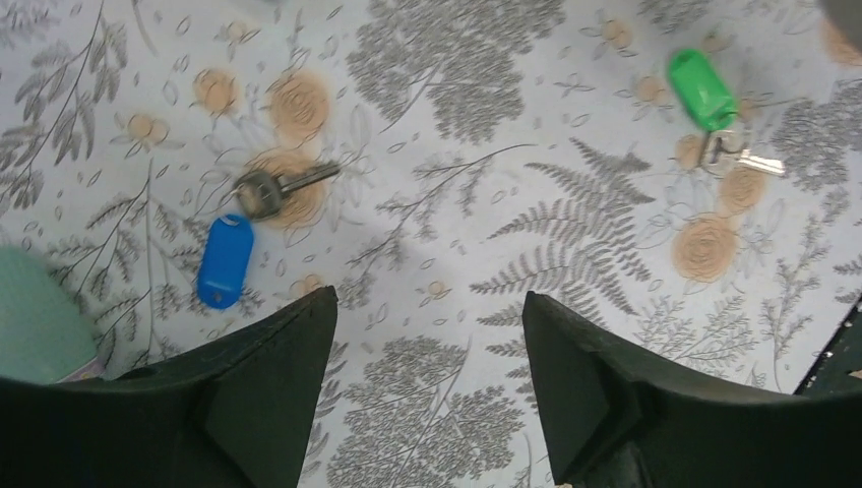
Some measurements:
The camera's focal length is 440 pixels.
Query: If a pointer landed on the long mint-green cylinder located at (46, 332) when it was meant for the green key located at (707, 99), which direction would correct it, right or left?
Result: right
Query: Looking through the camera, which side of the long mint-green cylinder located at (46, 332) does the blue key located at (223, 269) sit on, left or right?
Result: right
Query: After swapping the blue key located at (223, 269) with the green key located at (707, 99), is the blue key located at (223, 269) on the right or left side of the green key located at (707, 99), as seen by the camera?
Result: right
